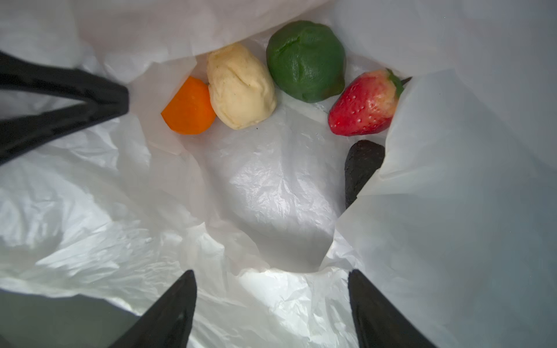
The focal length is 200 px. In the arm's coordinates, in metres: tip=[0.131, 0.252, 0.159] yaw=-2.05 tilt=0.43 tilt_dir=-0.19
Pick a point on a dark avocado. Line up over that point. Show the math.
Dark avocado: at (360, 168)
Going straight down, the gripper lands at: (286, 205)
Offset right in the picture ≈ 0.073 m
Offset up in the picture ≈ 0.046 m
Picture right, in the arm's axes = (cos(yaw), sin(yaw)) = (cos(-2.05), sin(-2.05)) = (-0.461, -0.887)
Picture up, in the arm's axes = (-sin(yaw), cos(yaw)) = (0.887, -0.461)
Move = offset right × picture right + offset up × picture up = 0.073 × (-0.461, -0.887) + 0.046 × (0.887, -0.461) = (0.007, -0.086) m
Goal = tip + move = (0.131, 0.252) + (0.007, -0.086) = (0.138, 0.166) m
Length of the move = √(0.007² + (-0.086)²) = 0.086 m
Lined up before moving (within 0.02 m)? 0.086 ≥ 0.02, so no
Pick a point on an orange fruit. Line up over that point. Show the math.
Orange fruit: at (189, 111)
Going straight down, the gripper lands at: (286, 205)
Offset right in the picture ≈ -0.099 m
Offset up in the picture ≈ 0.101 m
Picture right, in the arm's axes = (cos(yaw), sin(yaw)) = (cos(-2.05), sin(-2.05)) = (-0.461, -0.887)
Picture up, in the arm's axes = (-sin(yaw), cos(yaw)) = (0.887, -0.461)
Move = offset right × picture right + offset up × picture up = -0.099 × (-0.461, -0.887) + 0.101 × (0.887, -0.461) = (0.135, 0.041) m
Goal = tip + move = (0.131, 0.252) + (0.135, 0.041) = (0.266, 0.293) m
Length of the move = √(0.135² + 0.041²) = 0.141 m
Lined up before moving (within 0.02 m)? 0.141 ≥ 0.02, so no
